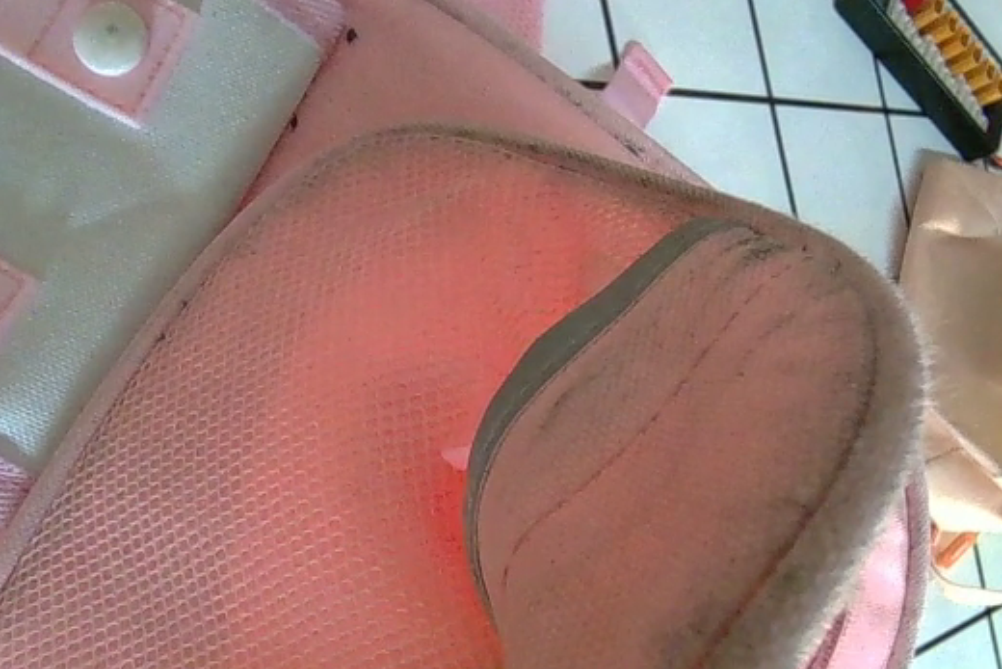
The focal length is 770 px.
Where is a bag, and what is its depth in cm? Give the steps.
Location: (979, 274)
Opposite edges: (960, 599), (985, 172)
Apparent span = √((985 − 960)² + (599 − 172)²) = 428 px
Physical span ≈ 25.4 cm
Depth = focal length × physical span ÷ apparent span = 770 × 25.4 ÷ 428 = 45.7 cm
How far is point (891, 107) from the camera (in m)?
0.451
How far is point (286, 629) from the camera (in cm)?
14.4
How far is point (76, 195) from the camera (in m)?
0.165
